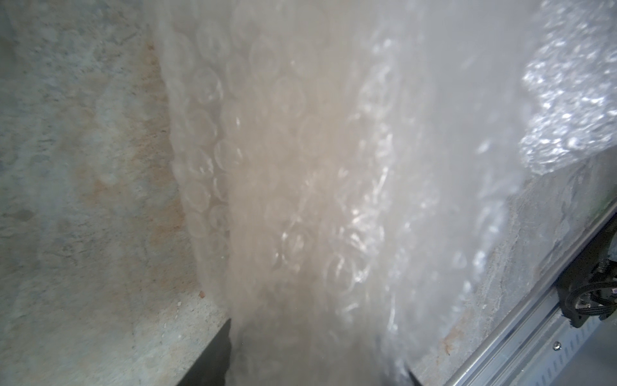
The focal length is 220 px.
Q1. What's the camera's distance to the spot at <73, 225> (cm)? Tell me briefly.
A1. The spot at <73, 225> sits 9.1 cm from the camera.

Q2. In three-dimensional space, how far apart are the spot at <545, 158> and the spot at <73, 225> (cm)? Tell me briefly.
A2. The spot at <545, 158> and the spot at <73, 225> sit about 31.7 cm from each other.

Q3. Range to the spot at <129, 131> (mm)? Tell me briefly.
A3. The spot at <129, 131> has a depth from the camera of 92 mm.

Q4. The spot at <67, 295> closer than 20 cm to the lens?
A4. Yes.

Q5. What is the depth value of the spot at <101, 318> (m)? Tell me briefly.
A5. Measured from the camera, the spot at <101, 318> is 0.099 m away.

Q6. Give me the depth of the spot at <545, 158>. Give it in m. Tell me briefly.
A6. The spot at <545, 158> has a depth from the camera of 0.181 m.

